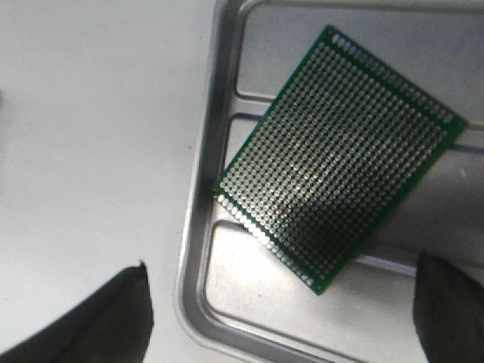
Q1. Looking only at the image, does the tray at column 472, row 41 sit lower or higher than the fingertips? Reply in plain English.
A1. The tray at column 472, row 41 is higher in the image.

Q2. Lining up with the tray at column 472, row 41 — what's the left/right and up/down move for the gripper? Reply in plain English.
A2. 6.1 cm to the right and 6.3 cm up.

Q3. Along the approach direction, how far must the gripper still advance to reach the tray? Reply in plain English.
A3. Around 5.0 cm to go.

